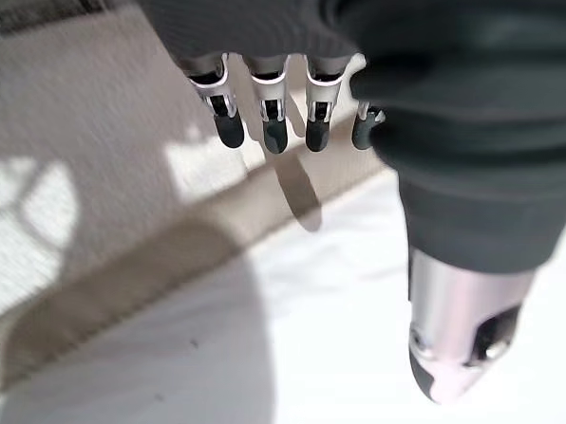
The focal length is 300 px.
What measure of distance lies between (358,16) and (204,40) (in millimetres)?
46

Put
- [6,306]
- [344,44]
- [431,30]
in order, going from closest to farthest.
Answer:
[431,30], [344,44], [6,306]

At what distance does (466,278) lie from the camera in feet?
0.300

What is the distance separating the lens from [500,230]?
82mm

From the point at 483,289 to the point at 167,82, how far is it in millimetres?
282

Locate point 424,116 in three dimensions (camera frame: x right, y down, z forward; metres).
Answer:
(0.029, -0.020, 0.063)

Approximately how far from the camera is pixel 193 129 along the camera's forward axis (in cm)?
26.6

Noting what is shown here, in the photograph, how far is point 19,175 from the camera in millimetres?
232

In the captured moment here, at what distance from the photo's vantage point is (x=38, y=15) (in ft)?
1.374

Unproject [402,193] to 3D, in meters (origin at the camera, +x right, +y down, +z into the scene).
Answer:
(0.033, -0.005, 0.083)

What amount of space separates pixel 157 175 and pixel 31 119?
0.352 feet

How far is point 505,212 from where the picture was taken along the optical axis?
8.0cm

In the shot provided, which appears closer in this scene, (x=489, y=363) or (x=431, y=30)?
(x=431, y=30)

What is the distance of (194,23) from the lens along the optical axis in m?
0.082

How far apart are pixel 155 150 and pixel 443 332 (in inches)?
9.60

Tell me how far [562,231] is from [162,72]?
0.972ft

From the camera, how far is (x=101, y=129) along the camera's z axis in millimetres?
250

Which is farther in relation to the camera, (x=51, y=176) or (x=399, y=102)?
(x=51, y=176)

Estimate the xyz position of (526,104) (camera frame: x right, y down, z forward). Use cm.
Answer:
(4.4, -1.9, 5.5)

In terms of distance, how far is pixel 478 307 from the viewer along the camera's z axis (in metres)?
0.095

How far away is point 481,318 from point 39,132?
1.032 feet

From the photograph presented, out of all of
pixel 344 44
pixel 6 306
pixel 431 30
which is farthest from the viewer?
pixel 6 306
